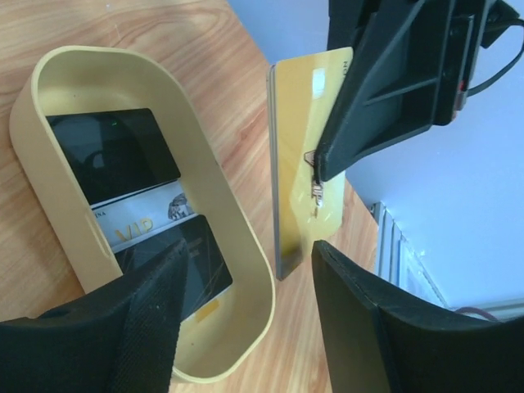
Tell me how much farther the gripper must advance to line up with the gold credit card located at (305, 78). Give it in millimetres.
29 mm

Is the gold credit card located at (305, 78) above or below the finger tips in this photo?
Above

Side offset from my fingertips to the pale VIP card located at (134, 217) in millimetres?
Left: 71 mm

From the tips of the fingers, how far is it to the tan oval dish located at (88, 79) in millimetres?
149 mm

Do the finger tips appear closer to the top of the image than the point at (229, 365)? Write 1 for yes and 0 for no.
1

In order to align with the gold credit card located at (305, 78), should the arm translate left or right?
Right

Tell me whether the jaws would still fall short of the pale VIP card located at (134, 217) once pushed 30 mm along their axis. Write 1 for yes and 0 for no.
1

